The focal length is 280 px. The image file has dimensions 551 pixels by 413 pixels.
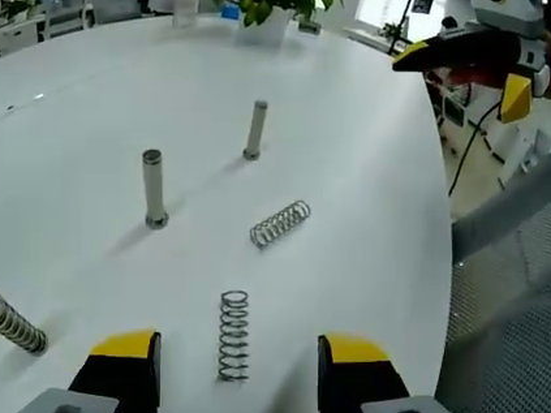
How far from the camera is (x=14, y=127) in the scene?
8.65 inches

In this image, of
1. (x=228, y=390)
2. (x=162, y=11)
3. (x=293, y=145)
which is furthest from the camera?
(x=162, y=11)

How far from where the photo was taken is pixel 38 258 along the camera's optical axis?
13.2 cm

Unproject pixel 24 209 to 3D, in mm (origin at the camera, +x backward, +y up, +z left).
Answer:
(-153, -1, 200)

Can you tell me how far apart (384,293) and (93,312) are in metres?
0.195

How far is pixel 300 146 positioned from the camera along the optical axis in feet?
0.996

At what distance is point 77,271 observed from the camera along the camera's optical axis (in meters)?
0.137

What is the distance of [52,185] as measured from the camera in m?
0.178

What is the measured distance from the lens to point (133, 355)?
0.261 feet

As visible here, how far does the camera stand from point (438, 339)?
165mm

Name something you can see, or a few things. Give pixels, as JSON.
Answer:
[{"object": "mesh chair", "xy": [538, 317]}]

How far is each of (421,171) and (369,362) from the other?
32.9 cm

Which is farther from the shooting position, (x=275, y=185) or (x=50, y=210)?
(x=275, y=185)

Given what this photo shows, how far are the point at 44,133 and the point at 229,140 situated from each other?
0.718ft

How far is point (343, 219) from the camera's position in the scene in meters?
0.232

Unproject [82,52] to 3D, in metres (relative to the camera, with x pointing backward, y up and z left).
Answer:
(-0.456, 0.372, 0.442)

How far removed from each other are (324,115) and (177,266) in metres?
0.316

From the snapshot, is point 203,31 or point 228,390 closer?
point 228,390
